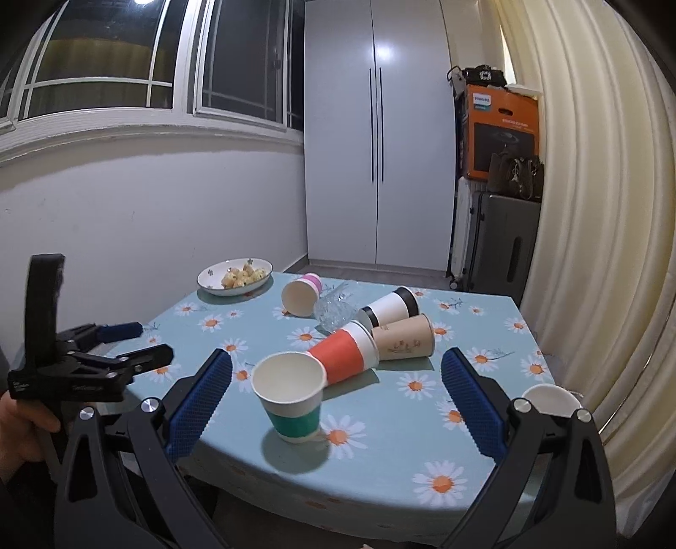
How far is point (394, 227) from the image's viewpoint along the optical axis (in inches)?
65.58

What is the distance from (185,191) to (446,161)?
1.442 metres

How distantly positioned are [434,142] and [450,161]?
0.499 feet

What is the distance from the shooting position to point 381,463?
0.741ft

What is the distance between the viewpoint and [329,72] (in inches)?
52.84

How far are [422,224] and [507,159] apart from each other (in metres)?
0.745

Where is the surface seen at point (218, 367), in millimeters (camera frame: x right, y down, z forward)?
(-49, 37, 97)

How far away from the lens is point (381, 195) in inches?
63.19

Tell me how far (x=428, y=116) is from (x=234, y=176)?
1200 mm

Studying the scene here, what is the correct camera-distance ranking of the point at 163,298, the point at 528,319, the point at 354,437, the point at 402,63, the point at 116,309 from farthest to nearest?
the point at 402,63 > the point at 528,319 > the point at 163,298 > the point at 116,309 > the point at 354,437

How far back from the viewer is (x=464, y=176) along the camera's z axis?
1.282 m

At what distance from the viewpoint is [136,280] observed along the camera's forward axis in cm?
65.9

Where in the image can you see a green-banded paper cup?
(293,397)

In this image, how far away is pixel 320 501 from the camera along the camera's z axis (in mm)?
212

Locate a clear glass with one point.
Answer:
(336, 311)

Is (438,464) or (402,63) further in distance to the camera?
(402,63)

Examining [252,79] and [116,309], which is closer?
[116,309]

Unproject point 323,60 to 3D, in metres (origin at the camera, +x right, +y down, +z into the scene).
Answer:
(-0.082, -1.518, 1.310)

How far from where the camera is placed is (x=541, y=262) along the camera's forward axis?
923 mm
